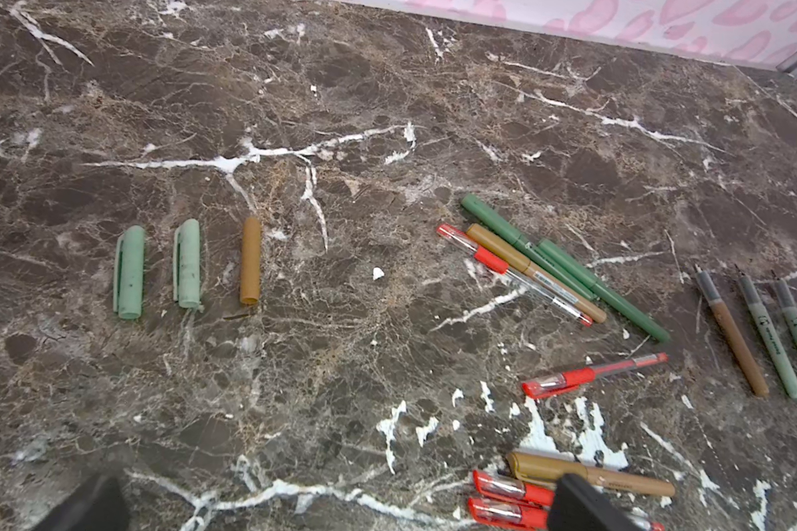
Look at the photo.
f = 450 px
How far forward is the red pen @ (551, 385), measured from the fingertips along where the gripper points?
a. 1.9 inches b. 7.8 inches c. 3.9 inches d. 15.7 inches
b.
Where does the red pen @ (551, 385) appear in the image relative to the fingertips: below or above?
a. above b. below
a.
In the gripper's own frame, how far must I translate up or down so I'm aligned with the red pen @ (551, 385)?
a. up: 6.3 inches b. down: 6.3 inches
b.
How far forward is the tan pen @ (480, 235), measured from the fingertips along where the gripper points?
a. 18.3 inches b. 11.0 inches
b.
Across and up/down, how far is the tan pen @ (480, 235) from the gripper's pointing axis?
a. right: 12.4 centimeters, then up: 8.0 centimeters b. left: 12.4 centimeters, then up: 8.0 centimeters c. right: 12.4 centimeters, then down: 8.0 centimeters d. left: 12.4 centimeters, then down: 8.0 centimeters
c.
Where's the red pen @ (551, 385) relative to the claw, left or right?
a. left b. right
b.
